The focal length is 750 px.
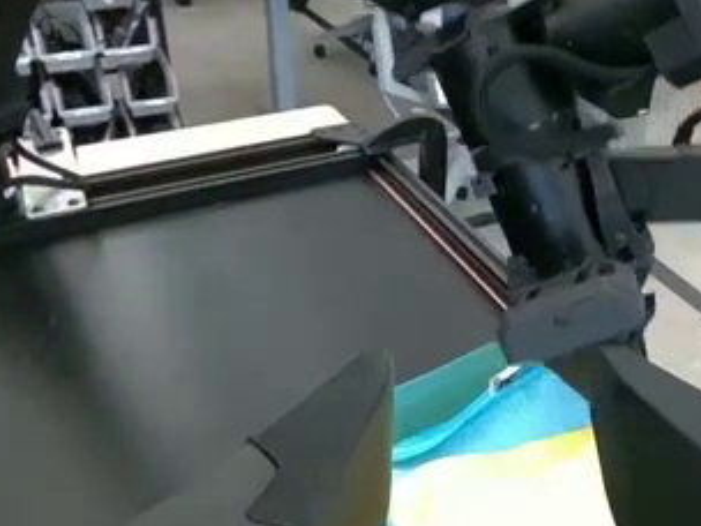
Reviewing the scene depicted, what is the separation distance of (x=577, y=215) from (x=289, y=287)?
0.32 meters

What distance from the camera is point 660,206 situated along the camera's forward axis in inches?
12.83

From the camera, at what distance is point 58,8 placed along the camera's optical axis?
1968mm

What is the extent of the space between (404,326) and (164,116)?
1.84 metres

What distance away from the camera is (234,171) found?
2.360 feet

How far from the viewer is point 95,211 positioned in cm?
67.2

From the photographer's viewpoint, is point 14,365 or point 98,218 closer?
point 14,365

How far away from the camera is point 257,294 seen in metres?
0.59

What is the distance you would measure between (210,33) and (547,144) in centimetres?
341.3

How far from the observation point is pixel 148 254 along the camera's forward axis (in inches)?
25.18

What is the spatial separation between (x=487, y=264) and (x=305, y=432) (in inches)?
21.11

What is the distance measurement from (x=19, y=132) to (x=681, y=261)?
1.88 meters

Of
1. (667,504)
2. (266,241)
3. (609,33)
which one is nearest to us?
(667,504)

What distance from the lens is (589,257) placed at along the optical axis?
1.017 feet

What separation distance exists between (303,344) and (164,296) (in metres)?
0.12

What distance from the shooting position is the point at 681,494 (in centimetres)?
7.4

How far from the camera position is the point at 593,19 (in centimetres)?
28.3

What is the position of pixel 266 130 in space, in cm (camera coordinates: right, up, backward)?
(-9.1, 14.6, -82.7)

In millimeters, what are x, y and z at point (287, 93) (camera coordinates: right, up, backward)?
(-211, 580, -2560)

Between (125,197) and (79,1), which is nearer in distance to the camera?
(125,197)

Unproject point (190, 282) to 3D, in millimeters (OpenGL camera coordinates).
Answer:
(-126, -15, -608)

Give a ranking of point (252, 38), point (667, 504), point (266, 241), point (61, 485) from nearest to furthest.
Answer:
1. point (667, 504)
2. point (61, 485)
3. point (266, 241)
4. point (252, 38)
